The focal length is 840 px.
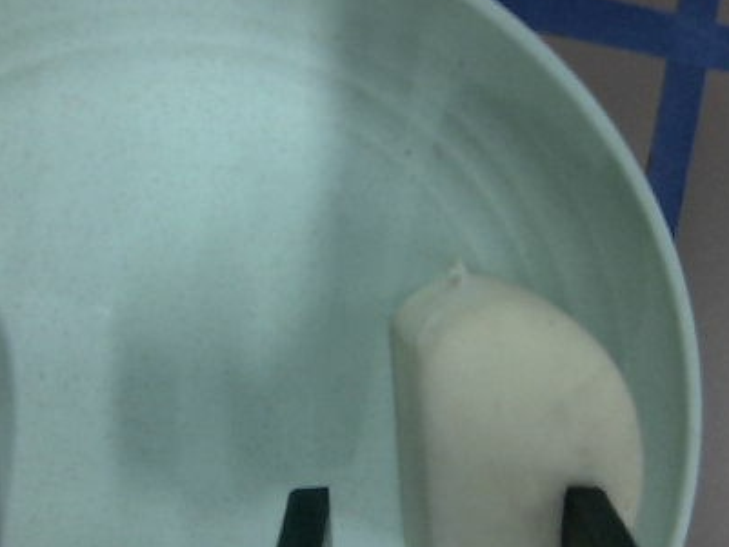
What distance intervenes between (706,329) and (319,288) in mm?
91

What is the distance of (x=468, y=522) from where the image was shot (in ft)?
0.49

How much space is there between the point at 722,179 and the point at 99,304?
136mm

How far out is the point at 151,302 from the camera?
0.16 meters

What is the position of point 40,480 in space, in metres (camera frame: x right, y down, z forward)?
(-0.062, 0.040, 0.165)

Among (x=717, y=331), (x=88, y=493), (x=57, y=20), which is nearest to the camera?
(x=57, y=20)

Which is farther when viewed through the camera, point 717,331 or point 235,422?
point 717,331

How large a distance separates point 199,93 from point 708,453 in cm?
14.1

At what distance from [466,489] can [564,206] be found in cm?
5.7

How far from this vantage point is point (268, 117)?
0.527ft

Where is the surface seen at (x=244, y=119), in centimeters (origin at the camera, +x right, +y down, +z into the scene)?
(-2.3, -3.0, 16.0)

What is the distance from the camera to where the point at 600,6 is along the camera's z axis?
0.571 feet

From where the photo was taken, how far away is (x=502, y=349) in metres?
0.14

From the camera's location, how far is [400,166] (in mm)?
167

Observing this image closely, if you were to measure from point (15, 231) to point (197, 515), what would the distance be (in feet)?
0.22

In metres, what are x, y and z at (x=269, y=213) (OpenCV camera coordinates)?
(-0.019, -0.012, 0.165)

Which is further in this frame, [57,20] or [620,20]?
[620,20]

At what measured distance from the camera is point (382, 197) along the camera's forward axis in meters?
0.17

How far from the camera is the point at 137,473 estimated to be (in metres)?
0.17

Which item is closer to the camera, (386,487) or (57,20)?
(57,20)

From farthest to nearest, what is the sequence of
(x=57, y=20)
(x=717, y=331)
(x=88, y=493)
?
(x=717, y=331), (x=88, y=493), (x=57, y=20)

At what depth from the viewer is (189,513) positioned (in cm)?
17.2

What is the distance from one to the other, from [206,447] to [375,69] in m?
0.08
